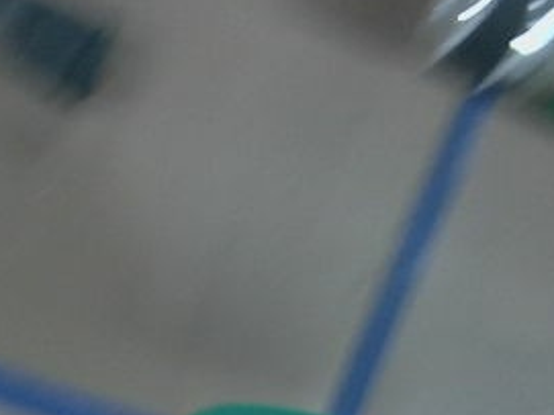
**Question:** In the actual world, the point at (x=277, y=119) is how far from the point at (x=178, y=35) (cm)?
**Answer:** 3.5

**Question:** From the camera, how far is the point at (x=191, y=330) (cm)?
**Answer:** 25.9

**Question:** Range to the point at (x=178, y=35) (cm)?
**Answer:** 25.5

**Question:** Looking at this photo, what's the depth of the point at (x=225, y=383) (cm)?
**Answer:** 26.2

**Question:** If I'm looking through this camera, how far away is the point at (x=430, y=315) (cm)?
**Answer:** 27.6

